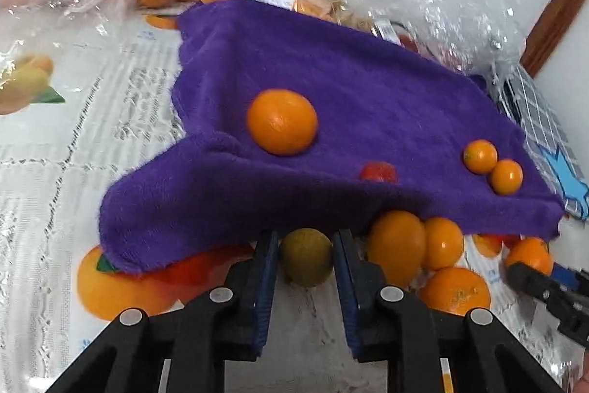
> Look at the large orange mandarin near (281,119): is the purple towel near (386,103) to its left or its right in the photo?
A. right
B. left
A
> Against the small olive-green round fruit near (305,248), is the purple towel near (386,103) down or up in the picture?
A. up
B. down
A
> With respect to the picture, does the large orange mandarin near (281,119) head down or up to reach the small olive-green round fruit near (305,248)?
A. down
B. up
A
> is a 0.02 m opening between the fingers too small for the large orange mandarin near (281,119)?
A. Yes
B. No
A
> The purple towel near (386,103) stays put; to reach it, must the small olive-green round fruit near (305,248) move farther from the camera or closer to it?
A. farther
B. closer
A
> If a person carried the purple towel near (386,103) to the large orange mandarin near (281,119), would they be moving it farther from the camera or closer to the camera?
A. farther
B. closer
B
